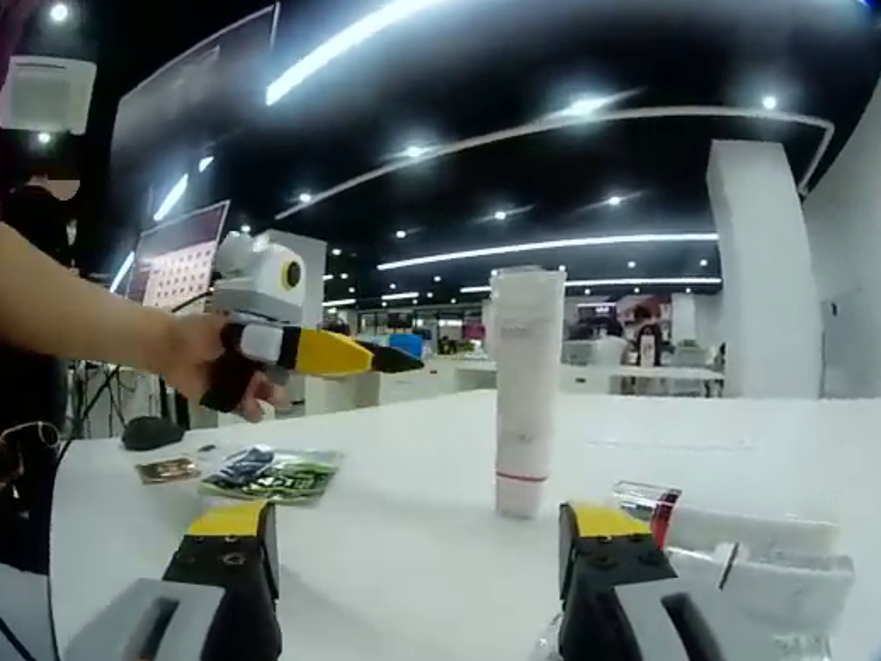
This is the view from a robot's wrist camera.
the green packet at (279, 474)/the tall white tube at (529, 293) closer to camera: the tall white tube
the tall white tube at (529, 293)_width: 4 centimeters
direct distance the green packet at (279, 474)–the tall white tube at (529, 293): 28 centimeters
